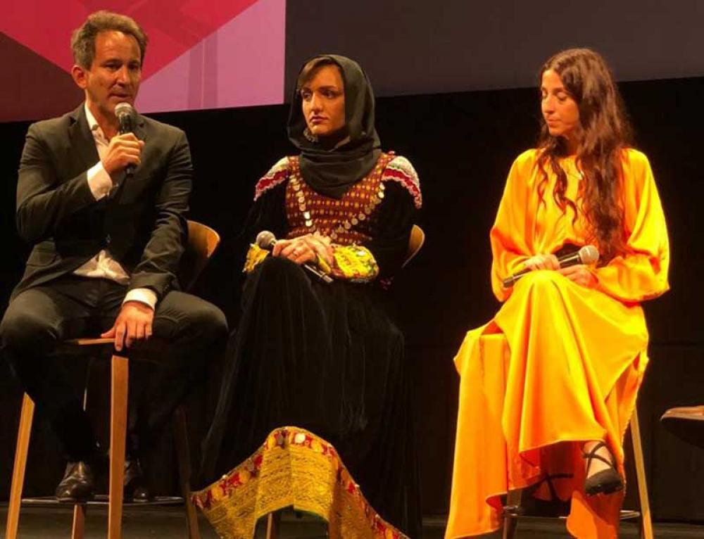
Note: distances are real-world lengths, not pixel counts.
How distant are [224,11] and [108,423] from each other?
1.71 m

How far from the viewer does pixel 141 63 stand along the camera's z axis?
687 cm

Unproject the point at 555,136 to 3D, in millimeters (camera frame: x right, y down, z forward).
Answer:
(568, -373, 6862)

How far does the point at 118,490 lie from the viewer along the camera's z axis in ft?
19.3

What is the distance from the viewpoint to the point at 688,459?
8197 mm

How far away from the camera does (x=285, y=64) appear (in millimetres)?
8969

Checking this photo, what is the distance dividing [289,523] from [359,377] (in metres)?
2.30

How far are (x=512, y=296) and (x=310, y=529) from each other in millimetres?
2251

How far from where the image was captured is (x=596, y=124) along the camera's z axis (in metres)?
6.72

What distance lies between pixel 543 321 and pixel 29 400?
1350 mm

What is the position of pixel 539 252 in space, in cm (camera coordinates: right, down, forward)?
(52, -5, 676)

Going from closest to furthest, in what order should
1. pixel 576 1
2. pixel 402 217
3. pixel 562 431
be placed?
pixel 562 431, pixel 402 217, pixel 576 1

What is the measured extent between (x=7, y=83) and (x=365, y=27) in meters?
1.76

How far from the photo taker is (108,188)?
20.7 ft

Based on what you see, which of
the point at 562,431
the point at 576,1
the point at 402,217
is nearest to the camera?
the point at 562,431

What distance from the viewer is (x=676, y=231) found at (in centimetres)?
816

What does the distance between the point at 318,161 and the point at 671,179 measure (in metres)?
1.64

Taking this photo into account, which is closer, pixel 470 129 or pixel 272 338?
pixel 272 338

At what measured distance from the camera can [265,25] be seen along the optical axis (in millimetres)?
8992

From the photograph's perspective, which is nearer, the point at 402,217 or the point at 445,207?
the point at 402,217

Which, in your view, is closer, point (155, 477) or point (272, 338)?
point (272, 338)

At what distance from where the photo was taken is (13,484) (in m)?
6.24

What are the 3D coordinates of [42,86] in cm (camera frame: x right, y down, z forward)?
(-121, -72, 961)
